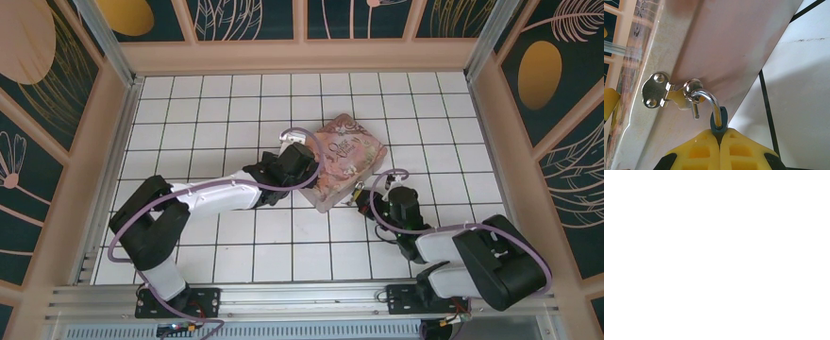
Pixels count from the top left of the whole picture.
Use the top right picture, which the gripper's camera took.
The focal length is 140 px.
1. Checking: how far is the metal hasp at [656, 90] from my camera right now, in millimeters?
Maybe 76 millimeters.
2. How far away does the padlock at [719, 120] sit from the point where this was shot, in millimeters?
Estimated at 83 millimeters.
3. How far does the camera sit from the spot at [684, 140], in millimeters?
Estimated at 117 millimeters.
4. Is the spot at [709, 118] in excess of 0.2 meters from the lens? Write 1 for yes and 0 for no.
0
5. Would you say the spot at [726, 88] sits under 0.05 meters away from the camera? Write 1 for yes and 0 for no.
0
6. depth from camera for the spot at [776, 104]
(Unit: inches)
The camera is 4.0 inches from the spot at [776, 104].
